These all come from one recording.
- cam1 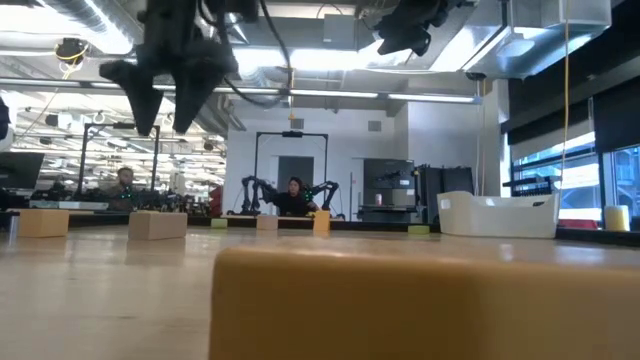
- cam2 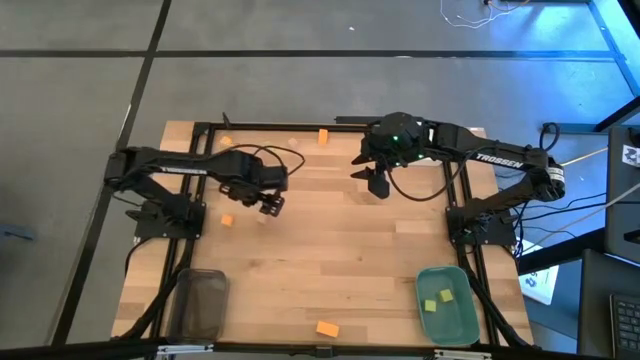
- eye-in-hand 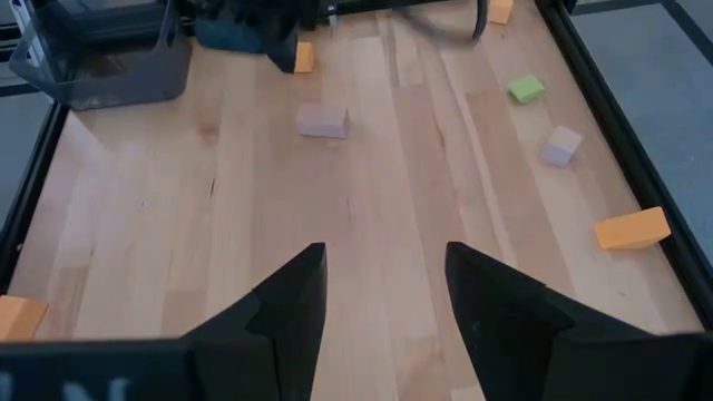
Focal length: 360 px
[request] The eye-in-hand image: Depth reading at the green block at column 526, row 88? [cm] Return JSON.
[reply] {"answer_cm": 45.9}
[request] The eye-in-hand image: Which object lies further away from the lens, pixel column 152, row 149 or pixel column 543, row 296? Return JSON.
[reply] {"answer": "pixel column 152, row 149"}
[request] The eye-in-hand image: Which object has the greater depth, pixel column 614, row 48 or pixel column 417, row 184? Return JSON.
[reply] {"answer": "pixel column 614, row 48"}
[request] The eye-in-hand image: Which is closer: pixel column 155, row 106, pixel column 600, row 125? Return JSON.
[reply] {"answer": "pixel column 600, row 125"}
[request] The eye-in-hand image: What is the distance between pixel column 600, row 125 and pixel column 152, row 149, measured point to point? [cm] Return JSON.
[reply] {"answer_cm": 57.5}
